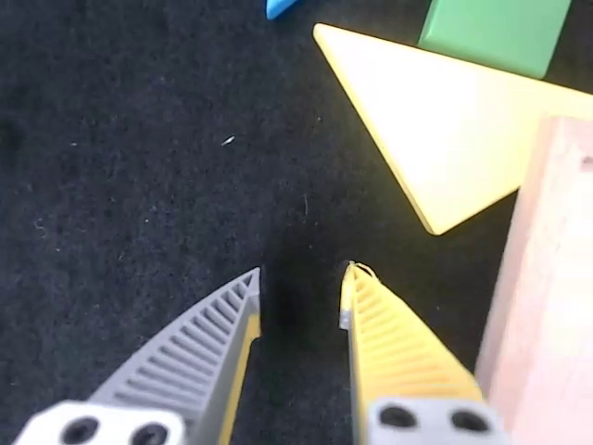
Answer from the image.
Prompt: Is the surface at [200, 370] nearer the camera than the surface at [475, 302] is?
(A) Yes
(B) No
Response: A

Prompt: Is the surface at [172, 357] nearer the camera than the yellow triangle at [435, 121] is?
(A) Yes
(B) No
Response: A

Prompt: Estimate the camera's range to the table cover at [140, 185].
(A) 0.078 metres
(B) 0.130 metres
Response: B

